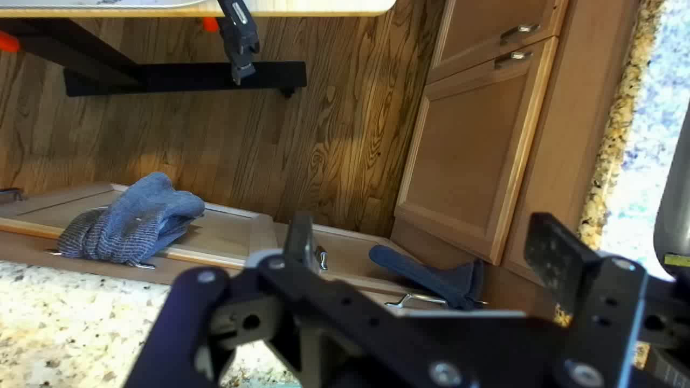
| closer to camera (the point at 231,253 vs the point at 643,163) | point at 643,163 |
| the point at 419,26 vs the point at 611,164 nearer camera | point at 611,164 |
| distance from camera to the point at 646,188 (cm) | 54.4 |
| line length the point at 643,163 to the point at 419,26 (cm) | 97.1 |
